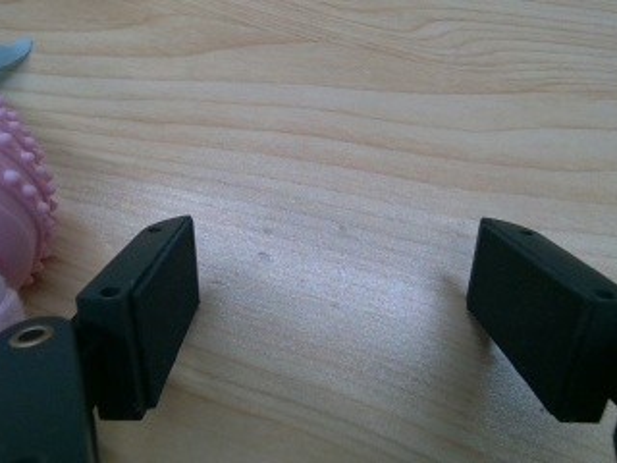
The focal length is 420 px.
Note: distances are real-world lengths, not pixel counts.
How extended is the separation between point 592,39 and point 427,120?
77 millimetres

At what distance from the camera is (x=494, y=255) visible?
8.3 cm

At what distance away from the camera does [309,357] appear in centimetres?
9.7

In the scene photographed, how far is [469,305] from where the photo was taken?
0.10 m

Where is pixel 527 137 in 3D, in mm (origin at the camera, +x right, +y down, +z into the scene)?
(67, -29, 130)

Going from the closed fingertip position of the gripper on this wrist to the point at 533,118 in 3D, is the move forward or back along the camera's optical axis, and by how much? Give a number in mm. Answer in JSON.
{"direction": "forward", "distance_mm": 21}

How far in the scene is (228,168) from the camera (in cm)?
12.2

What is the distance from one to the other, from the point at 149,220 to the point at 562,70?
0.472ft

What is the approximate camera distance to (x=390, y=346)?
9.8 centimetres

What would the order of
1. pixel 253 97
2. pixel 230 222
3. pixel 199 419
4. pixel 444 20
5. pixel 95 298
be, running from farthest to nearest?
pixel 444 20
pixel 253 97
pixel 230 222
pixel 199 419
pixel 95 298

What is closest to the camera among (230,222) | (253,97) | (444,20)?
(230,222)

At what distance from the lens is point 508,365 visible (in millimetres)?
96

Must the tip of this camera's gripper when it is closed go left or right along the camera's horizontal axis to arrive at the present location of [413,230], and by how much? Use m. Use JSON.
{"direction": "right", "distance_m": 0.022}

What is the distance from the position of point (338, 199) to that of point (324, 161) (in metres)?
0.01

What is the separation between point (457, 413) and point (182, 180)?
0.09 metres

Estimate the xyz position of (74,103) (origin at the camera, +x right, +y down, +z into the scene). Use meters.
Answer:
(-0.076, -0.042, 0.133)

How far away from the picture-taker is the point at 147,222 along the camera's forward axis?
0.370ft

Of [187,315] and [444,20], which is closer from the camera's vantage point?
[187,315]

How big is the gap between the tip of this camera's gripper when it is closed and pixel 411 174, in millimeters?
34

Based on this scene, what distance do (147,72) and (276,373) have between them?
10.9cm

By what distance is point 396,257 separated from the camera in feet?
0.36

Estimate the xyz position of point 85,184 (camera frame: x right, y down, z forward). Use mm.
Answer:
(-64, -14, 119)

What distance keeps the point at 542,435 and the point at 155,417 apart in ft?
0.27

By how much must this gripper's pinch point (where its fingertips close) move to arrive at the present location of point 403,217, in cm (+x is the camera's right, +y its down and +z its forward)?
(1.9, -1.0, 0.3)

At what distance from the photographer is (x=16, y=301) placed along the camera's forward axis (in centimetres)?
7.4

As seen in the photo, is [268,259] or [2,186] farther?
[268,259]

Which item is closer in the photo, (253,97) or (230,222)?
(230,222)
